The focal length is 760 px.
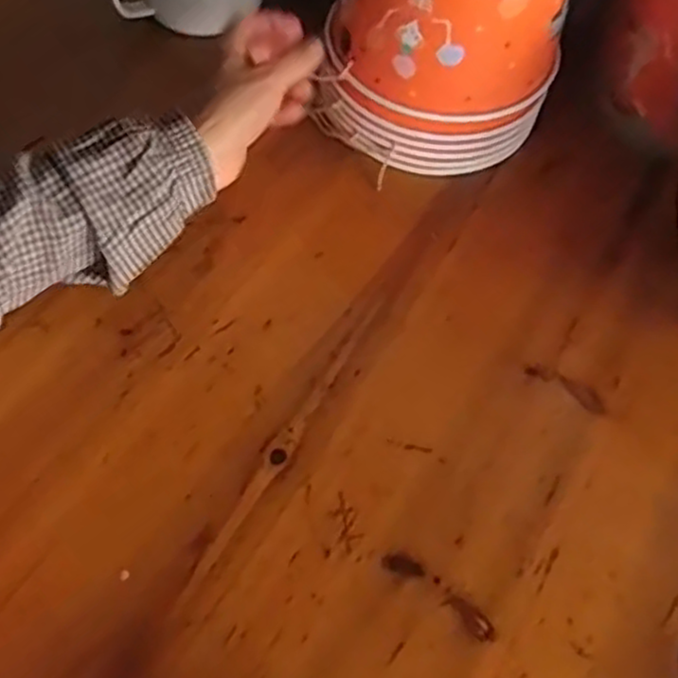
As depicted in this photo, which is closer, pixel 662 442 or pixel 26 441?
pixel 26 441

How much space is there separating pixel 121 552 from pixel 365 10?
0.35 m

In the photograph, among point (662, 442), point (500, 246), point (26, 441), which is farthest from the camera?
point (500, 246)

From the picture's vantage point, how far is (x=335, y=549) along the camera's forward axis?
40.8cm

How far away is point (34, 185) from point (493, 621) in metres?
0.32

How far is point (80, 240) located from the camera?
0.41 m

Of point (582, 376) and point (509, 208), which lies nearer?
point (582, 376)

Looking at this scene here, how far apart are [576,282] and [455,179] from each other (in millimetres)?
109

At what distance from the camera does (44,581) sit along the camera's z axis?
1.259ft

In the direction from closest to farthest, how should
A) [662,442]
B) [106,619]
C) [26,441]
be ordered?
[106,619], [26,441], [662,442]

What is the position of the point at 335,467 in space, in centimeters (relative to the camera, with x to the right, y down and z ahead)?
(-0.3, 7.0, 42.9)

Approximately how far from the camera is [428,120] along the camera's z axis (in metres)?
0.50

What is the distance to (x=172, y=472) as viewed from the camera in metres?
0.42

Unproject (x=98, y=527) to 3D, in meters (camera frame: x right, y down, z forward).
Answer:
(-0.127, 0.098, 0.399)

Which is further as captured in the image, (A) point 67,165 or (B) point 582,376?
(B) point 582,376

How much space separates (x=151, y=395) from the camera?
439 millimetres

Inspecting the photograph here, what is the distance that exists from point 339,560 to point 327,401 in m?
0.09

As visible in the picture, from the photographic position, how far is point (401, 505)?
424mm

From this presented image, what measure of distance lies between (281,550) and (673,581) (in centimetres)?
20.4

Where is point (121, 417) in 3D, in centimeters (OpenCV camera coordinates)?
(-12.5, 4.4, 43.0)

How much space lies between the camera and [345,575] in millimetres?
403

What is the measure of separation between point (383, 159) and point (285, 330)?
0.15 m

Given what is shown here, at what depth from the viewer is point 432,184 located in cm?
53.9
